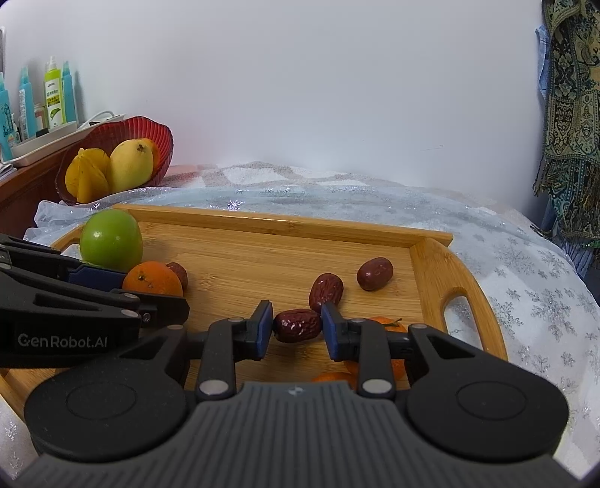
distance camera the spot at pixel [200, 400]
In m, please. 0.053 m
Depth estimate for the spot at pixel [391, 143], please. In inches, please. 19.3 in
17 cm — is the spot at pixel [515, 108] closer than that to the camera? no
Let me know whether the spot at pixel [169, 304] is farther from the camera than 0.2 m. no
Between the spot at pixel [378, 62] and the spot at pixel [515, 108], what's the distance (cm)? 29.5 cm
